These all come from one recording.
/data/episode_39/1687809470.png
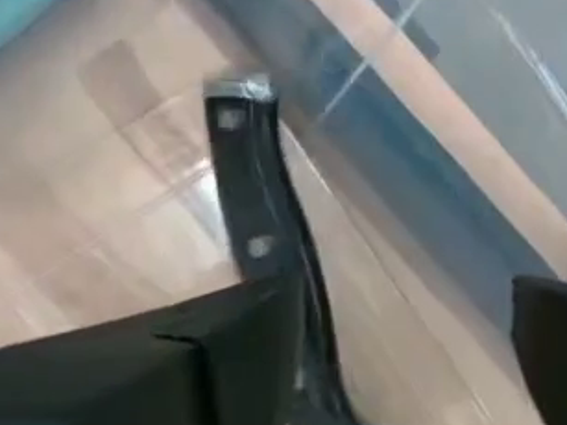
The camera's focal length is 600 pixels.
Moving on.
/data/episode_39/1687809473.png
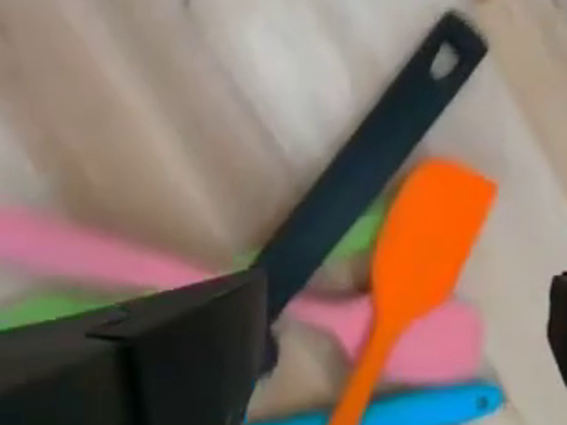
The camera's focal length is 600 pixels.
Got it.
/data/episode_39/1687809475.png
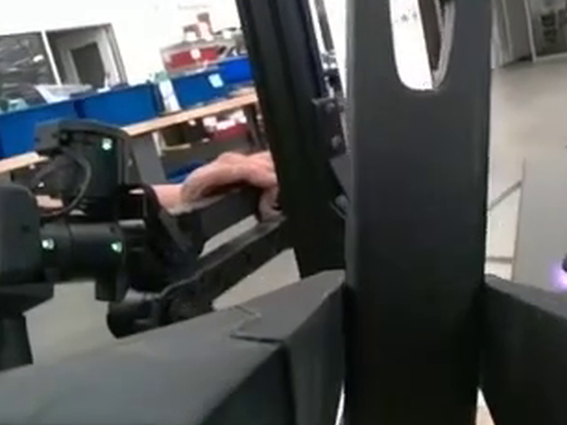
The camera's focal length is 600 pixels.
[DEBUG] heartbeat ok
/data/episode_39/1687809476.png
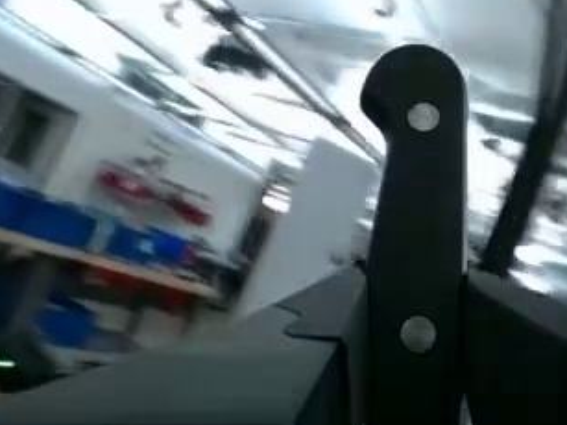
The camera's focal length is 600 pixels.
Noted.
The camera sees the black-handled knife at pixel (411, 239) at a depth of 101 millimeters.
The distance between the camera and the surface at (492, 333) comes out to 83 millimeters.
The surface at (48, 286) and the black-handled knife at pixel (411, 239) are 3588 millimeters apart.
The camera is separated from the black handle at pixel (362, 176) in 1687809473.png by 235 millimeters.
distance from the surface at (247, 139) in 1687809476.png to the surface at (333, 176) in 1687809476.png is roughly 1012 millimeters
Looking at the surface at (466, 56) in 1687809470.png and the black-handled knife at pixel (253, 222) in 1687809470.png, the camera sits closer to the black-handled knife at pixel (253, 222) in 1687809470.png.
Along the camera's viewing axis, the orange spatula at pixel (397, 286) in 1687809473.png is 242 millimeters out.
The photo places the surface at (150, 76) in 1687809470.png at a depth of 191 millimeters.
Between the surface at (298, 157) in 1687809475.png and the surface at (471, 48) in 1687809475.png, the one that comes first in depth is the surface at (471, 48) in 1687809475.png.
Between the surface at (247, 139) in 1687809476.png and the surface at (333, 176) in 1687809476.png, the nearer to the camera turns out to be the surface at (333, 176) in 1687809476.png.
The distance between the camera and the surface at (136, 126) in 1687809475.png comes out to 3214 millimeters.
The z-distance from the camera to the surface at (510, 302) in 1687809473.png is 256 millimeters.
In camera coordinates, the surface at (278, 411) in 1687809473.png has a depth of 244 millimeters.
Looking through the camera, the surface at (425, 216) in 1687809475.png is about 89 millimeters away.
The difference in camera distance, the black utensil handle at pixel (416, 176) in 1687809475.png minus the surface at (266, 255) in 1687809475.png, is -604 millimeters.
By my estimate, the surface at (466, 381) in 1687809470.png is 181 millimeters from the camera.
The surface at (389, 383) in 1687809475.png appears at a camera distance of 92 millimeters.
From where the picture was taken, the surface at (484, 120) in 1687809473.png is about 247 millimeters away.
